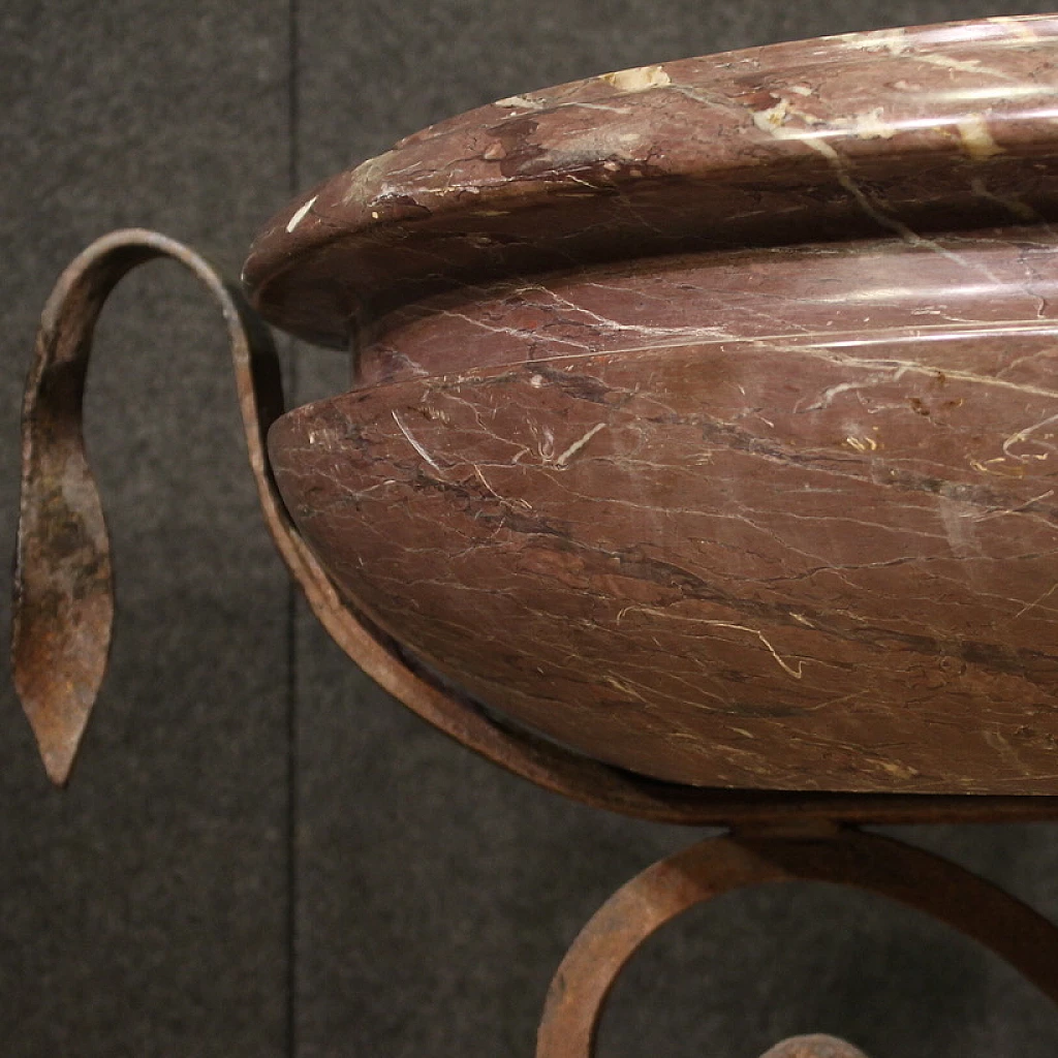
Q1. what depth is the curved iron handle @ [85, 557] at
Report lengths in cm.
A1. 90.7 centimeters

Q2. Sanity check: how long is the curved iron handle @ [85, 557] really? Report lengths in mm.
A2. 260 millimeters

